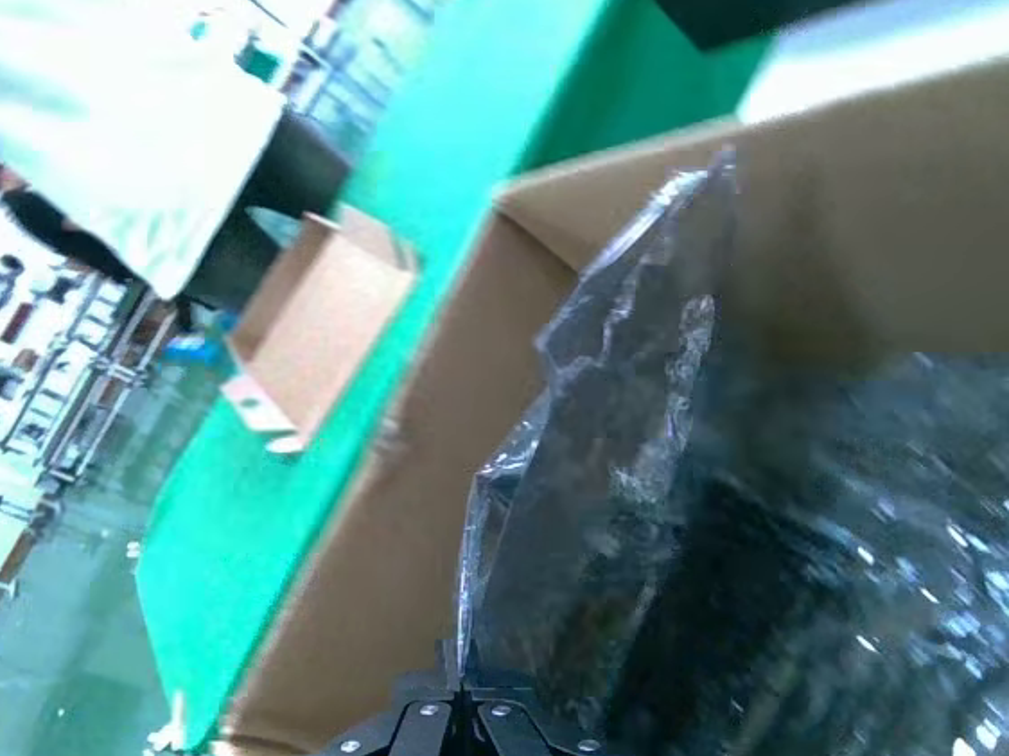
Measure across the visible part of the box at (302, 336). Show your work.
Physical size ≈ 29.8 cm
Edge pixels: (246, 423), (378, 222)
Apparent size = √((378 - 246)² + (423 - 222)²) = 240 px
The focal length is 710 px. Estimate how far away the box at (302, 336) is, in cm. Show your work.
Depth = focal length × physical size / apparent size = 710 × 29.8 / 240 = 88.2 cm
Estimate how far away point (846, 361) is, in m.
0.25
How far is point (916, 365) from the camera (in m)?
0.23
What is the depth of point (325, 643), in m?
0.27
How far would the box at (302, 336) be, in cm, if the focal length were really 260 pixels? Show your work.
Depth = focal length × physical size / apparent size = 260 × 29.8 / 240 = 32.3 cm
